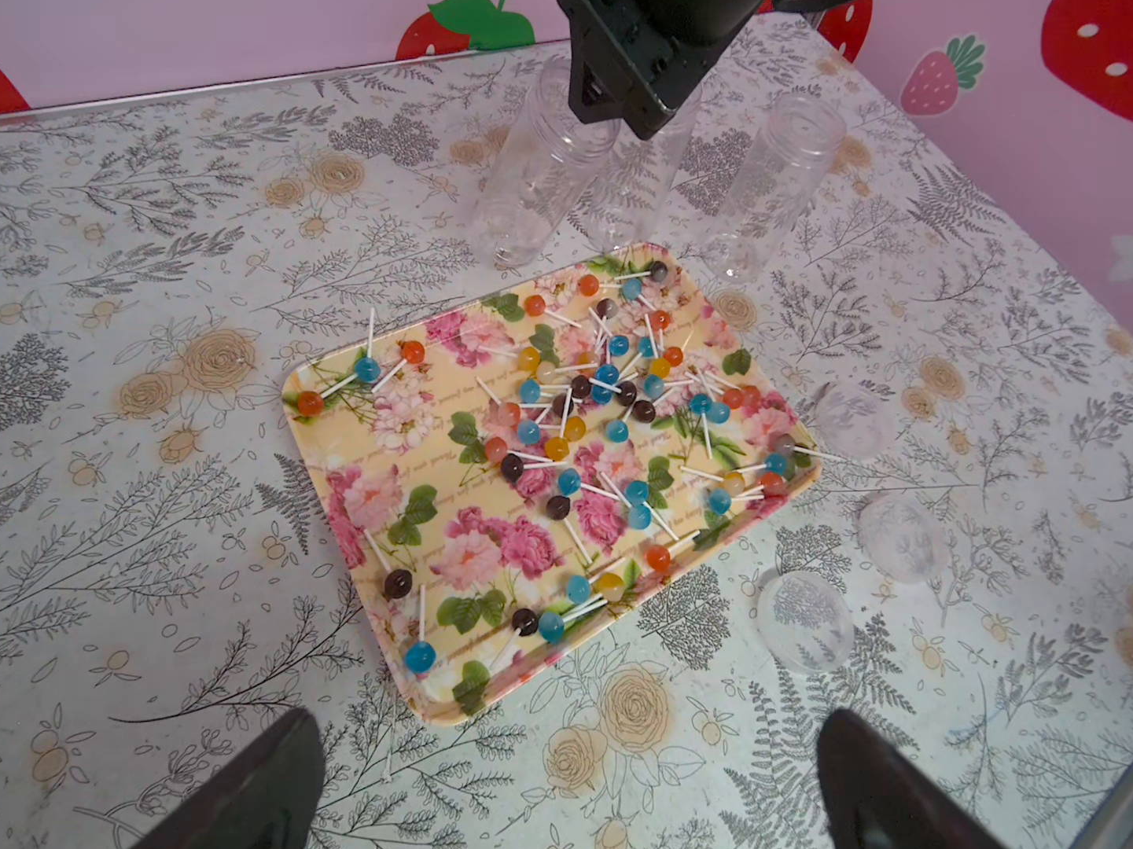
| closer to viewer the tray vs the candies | tray |
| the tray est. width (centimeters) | 29.1 |
